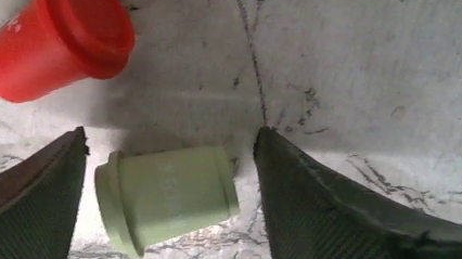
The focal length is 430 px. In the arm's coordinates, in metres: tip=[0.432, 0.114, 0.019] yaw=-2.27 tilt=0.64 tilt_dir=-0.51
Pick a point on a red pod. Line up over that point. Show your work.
Red pod: at (72, 36)
Where the gripper would land: (160, 141)
Error right in the image ~ -0.019 m
Error up in the image ~ 0.040 m
Image right, in the arm's axes = (cos(yaw), sin(yaw)) = (cos(-2.27), sin(-2.27)) = (-0.644, -0.765)
Image up, in the arm's axes = (-sin(yaw), cos(yaw)) = (0.765, -0.644)
Move = error right * image right + error up * image up = -0.019 * (-0.644, -0.765) + 0.040 * (0.765, -0.644) = (0.043, -0.011) m
Target = tip + move = (0.432, 0.114) + (0.043, -0.011) = (0.475, 0.103) m
Length of the move = sqrt(0.043**2 + (-0.011)**2) = 0.044 m
Lined up to begin with (within 0.02 m)? 0.044 >= 0.02, so no
